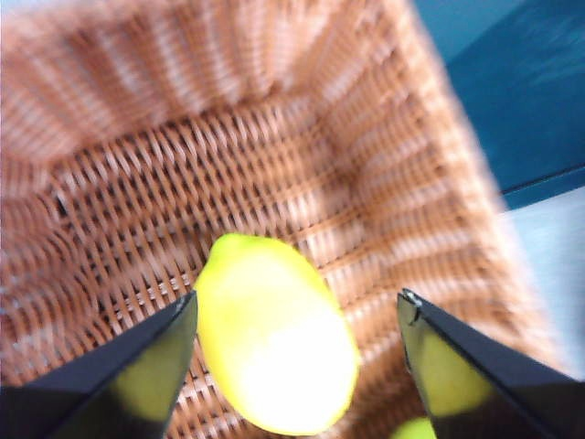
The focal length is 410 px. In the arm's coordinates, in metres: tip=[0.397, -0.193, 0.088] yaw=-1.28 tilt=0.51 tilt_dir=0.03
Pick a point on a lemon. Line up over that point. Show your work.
Lemon: at (275, 339)
Going straight down, the gripper lands at: (279, 294)
Offset right in the image ~ -0.010 m
Offset up in the image ~ -0.006 m
Image right, in the arm's axes = (cos(yaw), sin(yaw)) = (cos(-1.28), sin(-1.28)) = (0.287, -0.958)
Image up, in the arm's axes = (-sin(yaw), cos(yaw)) = (0.958, 0.287)
Move = offset right * image right + offset up * image up = -0.010 * (0.287, -0.958) + (-0.006) * (0.958, 0.287) = (-0.009, 0.008) m
New position = tip + move = (0.397, -0.193) + (-0.009, 0.008) = (0.388, -0.185) m
Length of the move = sqrt((-0.009)**2 + 0.008**2) = 0.012 m
Already lined up (within 0.02 m)? 0.012 < 0.02, so yes
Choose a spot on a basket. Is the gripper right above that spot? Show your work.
Basket: at (302, 183)
Going straight down, the gripper lands at: (279, 294)
Offset right in the image ~ 0.011 m
Offset up in the image ~ 0.055 m
Image right, in the arm's axes = (cos(yaw), sin(yaw)) = (cos(-1.28), sin(-1.28)) = (0.287, -0.958)
Image up, in the arm's axes = (-sin(yaw), cos(yaw)) = (0.958, 0.287)
Move = offset right * image right + offset up * image up = 0.011 * (0.287, -0.958) + 0.055 * (0.958, 0.287) = (0.056, 0.005) m
New position = tip + move = (0.397, -0.193) + (0.056, 0.005) = (0.453, -0.188) m
Length of the move = sqrt(0.056**2 + 0.005**2) = 0.056 m
Lined up (within 0.02 m)? 0.056 >= 0.02, so no
